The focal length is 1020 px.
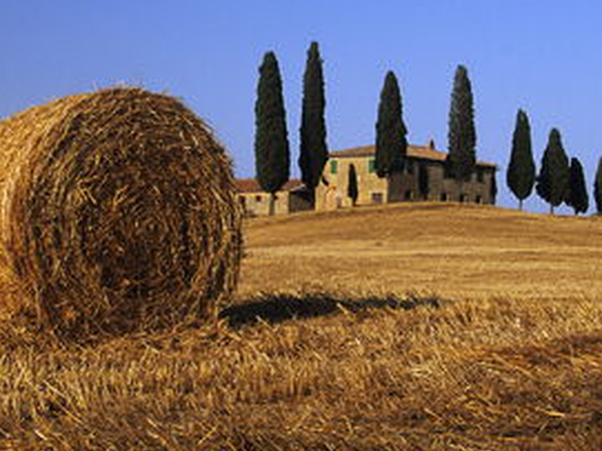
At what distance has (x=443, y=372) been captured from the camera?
5950 mm

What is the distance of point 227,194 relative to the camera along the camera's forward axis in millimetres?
9569

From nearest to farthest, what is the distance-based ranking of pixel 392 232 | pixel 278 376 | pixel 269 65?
pixel 278 376 → pixel 392 232 → pixel 269 65

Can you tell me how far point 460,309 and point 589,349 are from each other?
11.8 ft

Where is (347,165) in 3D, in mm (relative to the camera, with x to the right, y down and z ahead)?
(2896, -3818, 65138)

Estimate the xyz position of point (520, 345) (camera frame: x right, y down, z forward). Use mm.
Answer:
(1448, 793, 7089)

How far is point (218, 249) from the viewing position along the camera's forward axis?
9393mm

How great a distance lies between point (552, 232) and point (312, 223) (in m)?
9.13

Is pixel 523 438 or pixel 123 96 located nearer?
pixel 523 438

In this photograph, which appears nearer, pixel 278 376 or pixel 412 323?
pixel 278 376

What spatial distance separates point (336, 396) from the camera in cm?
545

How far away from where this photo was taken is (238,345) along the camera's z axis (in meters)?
8.27

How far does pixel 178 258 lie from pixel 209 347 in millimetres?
1207

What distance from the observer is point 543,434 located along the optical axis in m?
4.47

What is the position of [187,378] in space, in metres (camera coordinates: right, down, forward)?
(-0.69, 0.93, 6.16)

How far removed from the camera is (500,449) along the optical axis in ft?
12.9

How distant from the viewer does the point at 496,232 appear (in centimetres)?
3793

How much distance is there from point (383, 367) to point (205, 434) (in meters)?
2.50

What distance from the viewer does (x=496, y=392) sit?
211 inches

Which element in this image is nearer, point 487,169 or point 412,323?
point 412,323

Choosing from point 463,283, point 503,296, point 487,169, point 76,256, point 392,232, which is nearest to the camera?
point 76,256

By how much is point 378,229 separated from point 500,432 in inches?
1311

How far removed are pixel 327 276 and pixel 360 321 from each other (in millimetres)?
8068
